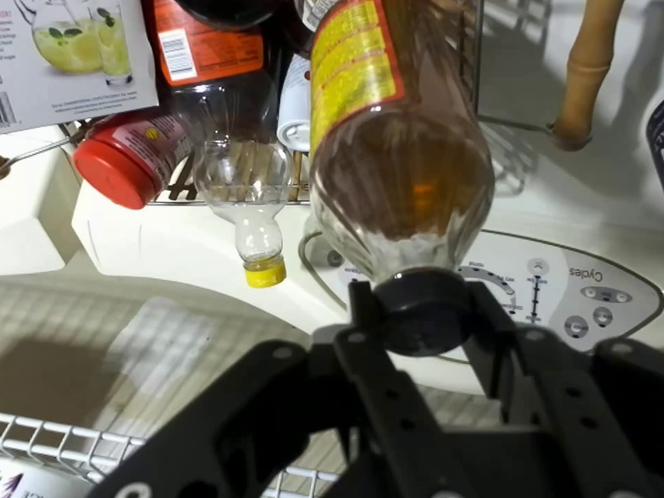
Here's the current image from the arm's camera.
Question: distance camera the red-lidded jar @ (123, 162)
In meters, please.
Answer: Its depth is about 0.369 m.

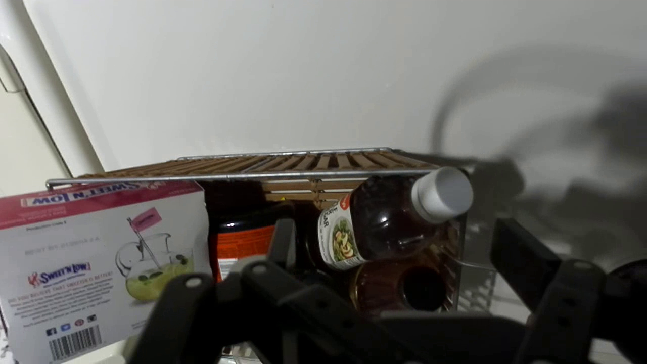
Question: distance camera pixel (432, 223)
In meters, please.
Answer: Its depth is about 0.224 m.

